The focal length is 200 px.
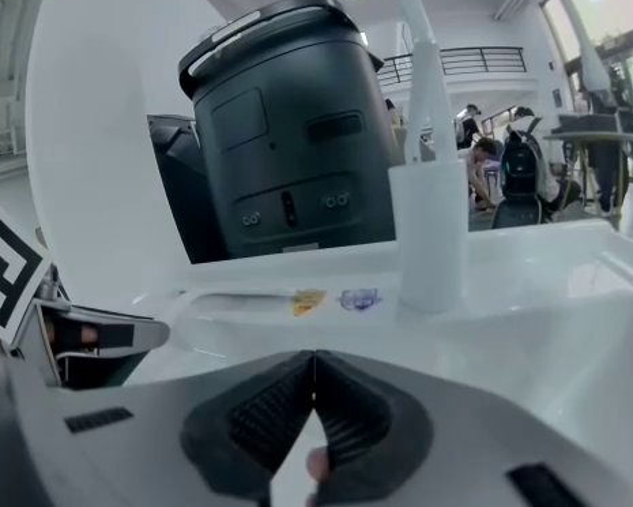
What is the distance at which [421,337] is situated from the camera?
0.456ft

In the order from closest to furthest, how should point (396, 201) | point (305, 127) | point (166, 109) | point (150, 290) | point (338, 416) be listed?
point (338, 416), point (396, 201), point (150, 290), point (305, 127), point (166, 109)

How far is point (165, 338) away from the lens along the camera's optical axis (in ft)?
0.537

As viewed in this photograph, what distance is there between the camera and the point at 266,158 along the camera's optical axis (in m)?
0.450

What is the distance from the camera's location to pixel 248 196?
0.499 m

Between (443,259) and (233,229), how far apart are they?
53.7 centimetres

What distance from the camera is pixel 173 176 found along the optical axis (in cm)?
64.9

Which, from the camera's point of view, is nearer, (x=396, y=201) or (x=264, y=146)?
(x=396, y=201)

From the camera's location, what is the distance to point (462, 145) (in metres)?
2.645

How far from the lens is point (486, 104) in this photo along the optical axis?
3.308m

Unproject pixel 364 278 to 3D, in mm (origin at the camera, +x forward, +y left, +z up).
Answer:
(216, -51, -27)

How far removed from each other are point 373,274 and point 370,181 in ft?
0.935

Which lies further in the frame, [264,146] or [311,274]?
[264,146]

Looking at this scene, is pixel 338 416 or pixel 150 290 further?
pixel 150 290

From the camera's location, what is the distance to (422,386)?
6.5 centimetres

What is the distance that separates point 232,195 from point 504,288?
0.568m

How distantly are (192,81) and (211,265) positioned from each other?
0.522 m

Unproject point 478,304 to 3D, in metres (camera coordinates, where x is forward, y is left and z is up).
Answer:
(0.134, -0.125, -0.041)

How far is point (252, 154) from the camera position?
45.3 centimetres

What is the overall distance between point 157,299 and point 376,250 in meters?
0.365

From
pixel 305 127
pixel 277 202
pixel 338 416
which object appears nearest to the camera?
pixel 338 416

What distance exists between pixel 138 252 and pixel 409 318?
1.449ft

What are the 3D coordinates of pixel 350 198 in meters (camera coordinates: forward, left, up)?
(0.446, -0.076, 0.123)
